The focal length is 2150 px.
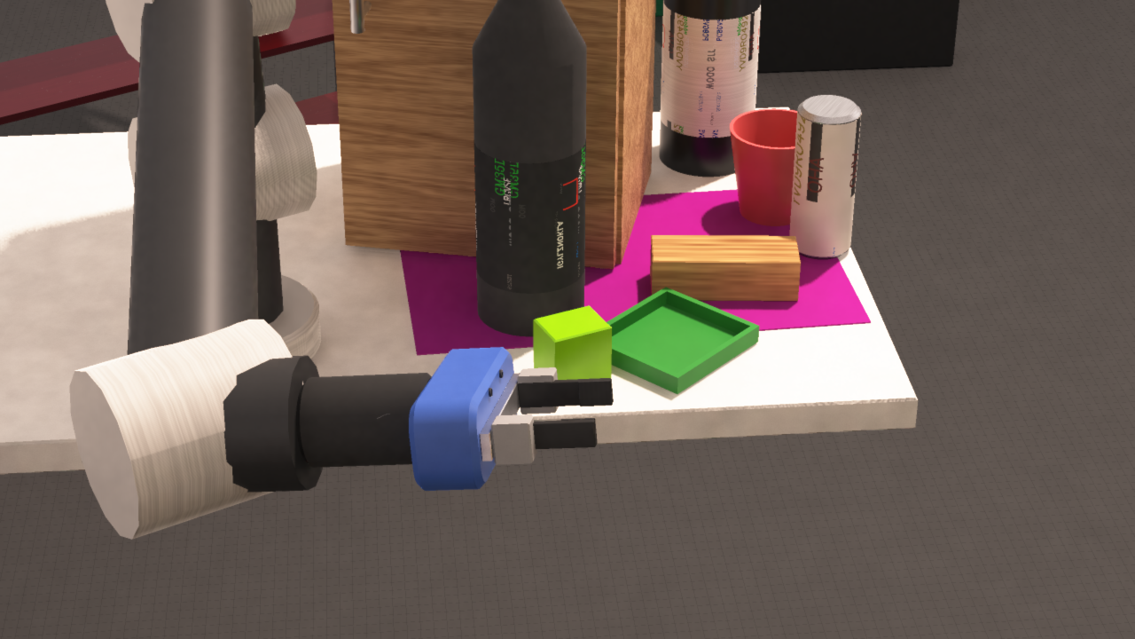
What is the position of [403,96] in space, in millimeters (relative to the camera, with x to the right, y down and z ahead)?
(-135, -184, 1777)

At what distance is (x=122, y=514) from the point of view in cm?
123.3

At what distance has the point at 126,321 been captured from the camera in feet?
5.75

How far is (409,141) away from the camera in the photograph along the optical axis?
1.80m

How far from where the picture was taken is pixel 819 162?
1.79m

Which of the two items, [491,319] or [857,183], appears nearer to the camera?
[491,319]

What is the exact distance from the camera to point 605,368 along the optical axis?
65.66 inches

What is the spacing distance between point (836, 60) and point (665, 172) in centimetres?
180.9

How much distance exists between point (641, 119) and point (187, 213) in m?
0.63

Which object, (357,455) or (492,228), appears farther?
(492,228)

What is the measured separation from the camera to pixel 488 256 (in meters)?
1.71

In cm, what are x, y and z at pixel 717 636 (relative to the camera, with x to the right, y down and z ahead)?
(16.8, 35.4, 240.0)

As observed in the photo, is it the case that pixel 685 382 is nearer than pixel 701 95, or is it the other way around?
pixel 685 382

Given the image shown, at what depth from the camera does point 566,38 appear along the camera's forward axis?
162.6 cm

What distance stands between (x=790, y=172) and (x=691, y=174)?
147mm

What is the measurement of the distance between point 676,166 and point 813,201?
211 millimetres

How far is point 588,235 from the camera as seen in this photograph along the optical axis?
5.943ft
